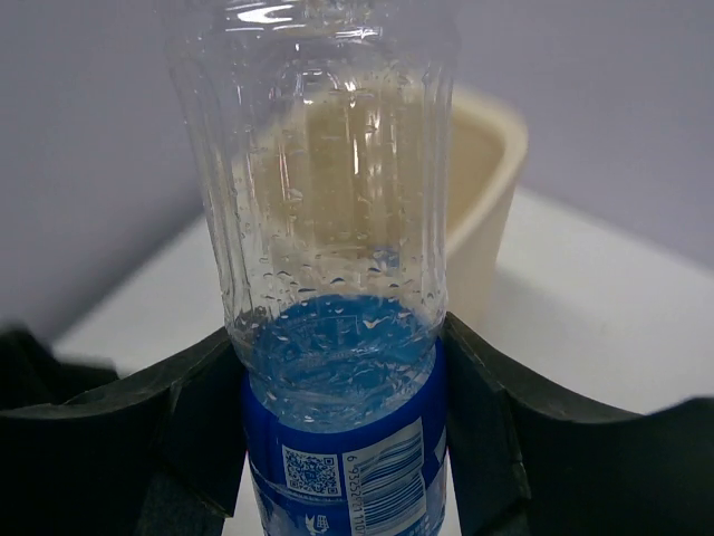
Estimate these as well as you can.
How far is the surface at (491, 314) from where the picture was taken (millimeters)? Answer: ~538mm
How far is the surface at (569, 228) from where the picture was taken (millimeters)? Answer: ~589mm
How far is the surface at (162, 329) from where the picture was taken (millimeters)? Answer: ~588mm
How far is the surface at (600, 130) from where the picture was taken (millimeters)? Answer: ~507mm
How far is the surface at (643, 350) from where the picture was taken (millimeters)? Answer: ~490mm
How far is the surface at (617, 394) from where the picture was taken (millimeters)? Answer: ~467mm
